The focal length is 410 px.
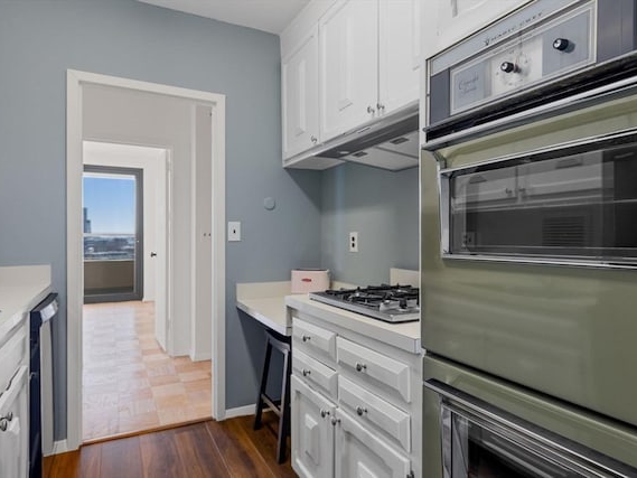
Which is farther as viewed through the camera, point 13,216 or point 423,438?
point 13,216

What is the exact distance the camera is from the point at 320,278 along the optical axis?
8.32 ft

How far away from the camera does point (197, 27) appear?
2.42 meters

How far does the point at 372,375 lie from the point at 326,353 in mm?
301

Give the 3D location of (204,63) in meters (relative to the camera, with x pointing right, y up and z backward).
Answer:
(-0.68, 1.04, -2.45)

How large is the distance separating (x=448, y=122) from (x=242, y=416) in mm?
2216

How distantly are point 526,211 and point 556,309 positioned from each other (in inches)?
7.8

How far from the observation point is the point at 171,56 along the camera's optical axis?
7.72ft

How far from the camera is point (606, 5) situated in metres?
0.67

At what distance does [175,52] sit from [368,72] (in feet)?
4.22

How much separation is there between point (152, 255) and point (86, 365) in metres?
3.26

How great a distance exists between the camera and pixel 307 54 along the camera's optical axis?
2249mm

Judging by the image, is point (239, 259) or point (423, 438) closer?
point (423, 438)

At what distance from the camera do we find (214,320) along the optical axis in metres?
2.52

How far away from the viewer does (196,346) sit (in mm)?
3692

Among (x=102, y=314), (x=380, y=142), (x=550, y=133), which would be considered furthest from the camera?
(x=102, y=314)

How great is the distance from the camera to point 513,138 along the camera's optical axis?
2.68 feet

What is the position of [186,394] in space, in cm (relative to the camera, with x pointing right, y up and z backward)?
(-94, -111, -292)

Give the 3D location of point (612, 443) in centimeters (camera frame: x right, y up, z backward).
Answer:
(46, -32, -66)

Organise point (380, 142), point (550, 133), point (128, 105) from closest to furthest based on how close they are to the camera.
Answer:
1. point (550, 133)
2. point (380, 142)
3. point (128, 105)

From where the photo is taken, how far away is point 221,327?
2.50 meters

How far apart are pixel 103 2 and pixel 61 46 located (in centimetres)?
34
